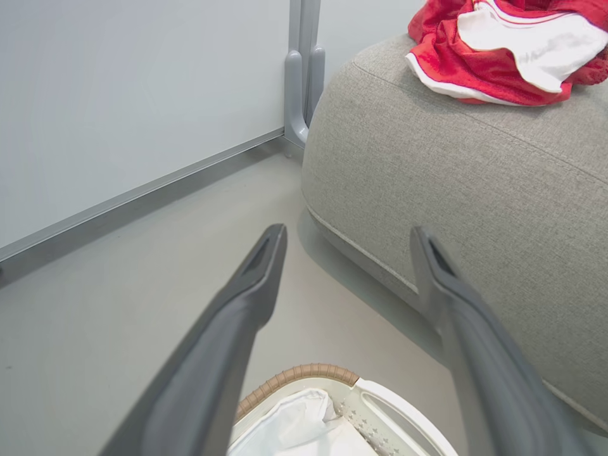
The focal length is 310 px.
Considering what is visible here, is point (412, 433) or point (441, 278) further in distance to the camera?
point (412, 433)

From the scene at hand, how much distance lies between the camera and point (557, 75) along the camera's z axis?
238 mm

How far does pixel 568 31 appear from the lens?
9.05 inches

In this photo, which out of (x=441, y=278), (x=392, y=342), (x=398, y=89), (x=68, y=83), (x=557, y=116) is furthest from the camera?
(x=392, y=342)

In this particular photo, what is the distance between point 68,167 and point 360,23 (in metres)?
0.643

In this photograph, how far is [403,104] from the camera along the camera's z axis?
29.9 cm

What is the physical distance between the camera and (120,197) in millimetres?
514

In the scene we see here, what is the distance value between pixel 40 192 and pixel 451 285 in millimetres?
524

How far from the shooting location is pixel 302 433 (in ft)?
0.910

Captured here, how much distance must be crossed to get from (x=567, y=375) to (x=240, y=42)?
0.629 meters

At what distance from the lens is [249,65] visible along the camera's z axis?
1.781ft

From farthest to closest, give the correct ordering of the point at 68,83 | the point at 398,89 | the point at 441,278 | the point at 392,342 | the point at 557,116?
1. the point at 392,342
2. the point at 68,83
3. the point at 398,89
4. the point at 557,116
5. the point at 441,278

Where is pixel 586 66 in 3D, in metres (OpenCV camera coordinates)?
(0.261, -0.150, 0.241)

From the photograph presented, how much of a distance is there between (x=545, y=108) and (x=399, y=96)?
0.136m

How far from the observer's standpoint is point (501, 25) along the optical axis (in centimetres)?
24.6

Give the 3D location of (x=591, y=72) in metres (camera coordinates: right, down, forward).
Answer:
(0.265, -0.144, 0.240)

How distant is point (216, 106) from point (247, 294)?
53.7cm

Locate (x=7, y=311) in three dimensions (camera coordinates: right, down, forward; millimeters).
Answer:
(-405, 114, 448)

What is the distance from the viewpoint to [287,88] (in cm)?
62.5

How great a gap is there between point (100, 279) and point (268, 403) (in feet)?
1.178

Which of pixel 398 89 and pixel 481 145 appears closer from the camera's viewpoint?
pixel 481 145

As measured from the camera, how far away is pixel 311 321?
46.7cm

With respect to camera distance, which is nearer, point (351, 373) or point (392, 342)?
point (351, 373)
